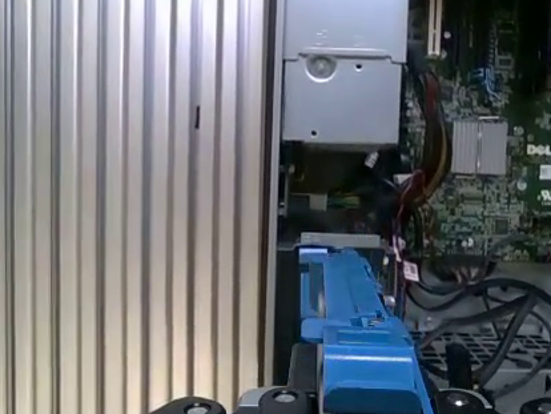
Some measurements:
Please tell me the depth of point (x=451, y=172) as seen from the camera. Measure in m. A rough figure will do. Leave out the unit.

0.43

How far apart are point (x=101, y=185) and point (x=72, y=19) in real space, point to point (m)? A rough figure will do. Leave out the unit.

0.15

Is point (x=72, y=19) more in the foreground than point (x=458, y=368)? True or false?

false

